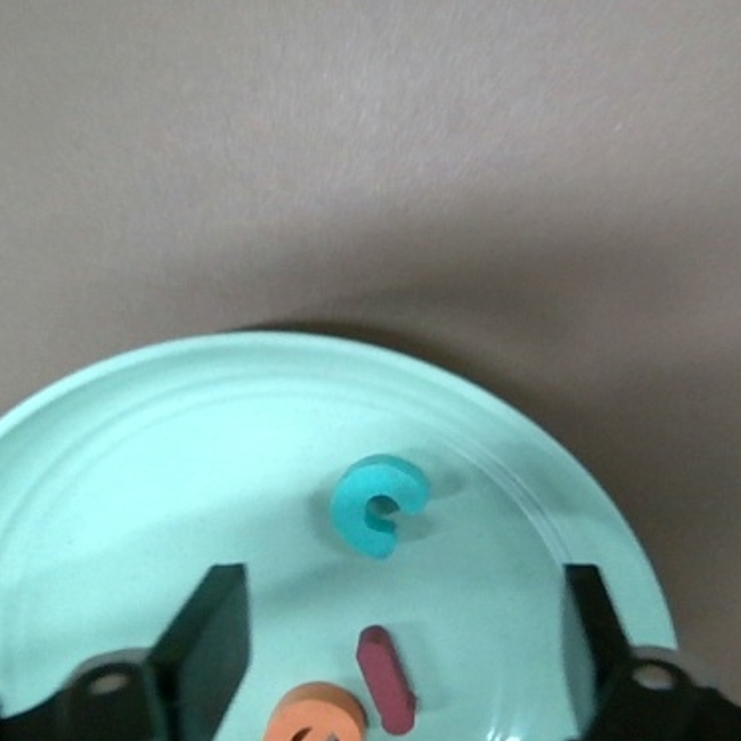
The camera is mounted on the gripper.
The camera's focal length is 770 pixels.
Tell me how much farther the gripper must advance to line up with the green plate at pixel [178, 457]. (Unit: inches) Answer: 1.3 in
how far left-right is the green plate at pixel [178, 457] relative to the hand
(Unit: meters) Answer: left 0.059 m
